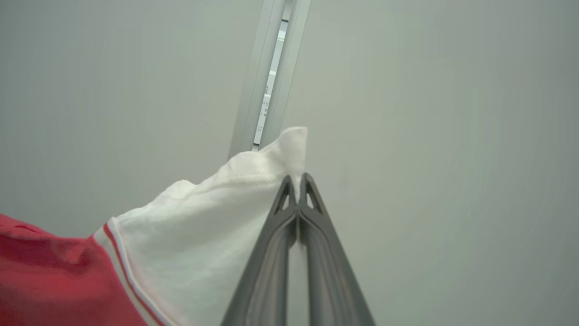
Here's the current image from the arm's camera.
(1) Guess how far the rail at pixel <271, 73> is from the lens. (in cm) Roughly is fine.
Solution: Roughly 42 cm.
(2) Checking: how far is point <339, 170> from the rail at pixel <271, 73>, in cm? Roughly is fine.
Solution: Roughly 22 cm.
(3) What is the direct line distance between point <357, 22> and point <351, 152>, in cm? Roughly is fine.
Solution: Roughly 24 cm.
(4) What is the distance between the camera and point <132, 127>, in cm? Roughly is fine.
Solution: Roughly 41 cm.
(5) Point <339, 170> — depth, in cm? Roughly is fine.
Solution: Roughly 41 cm.
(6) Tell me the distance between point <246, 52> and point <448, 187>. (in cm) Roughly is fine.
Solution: Roughly 45 cm.
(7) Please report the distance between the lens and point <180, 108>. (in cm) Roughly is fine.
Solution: Roughly 41 cm.
